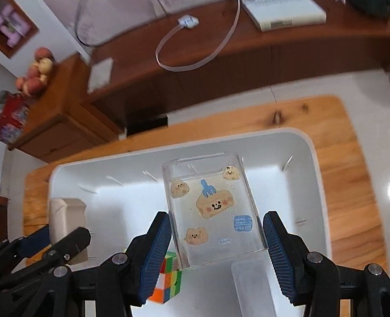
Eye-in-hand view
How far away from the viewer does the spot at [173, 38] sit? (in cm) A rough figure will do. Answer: Approx. 82cm.
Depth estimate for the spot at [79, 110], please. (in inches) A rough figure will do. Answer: Approx. 33in.
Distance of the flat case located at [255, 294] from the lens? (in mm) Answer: Approx. 162mm.
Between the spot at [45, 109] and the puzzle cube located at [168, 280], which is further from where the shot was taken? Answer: The spot at [45, 109].
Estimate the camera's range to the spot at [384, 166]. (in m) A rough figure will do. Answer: Approx. 0.73m.
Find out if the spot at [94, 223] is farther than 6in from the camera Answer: Yes.
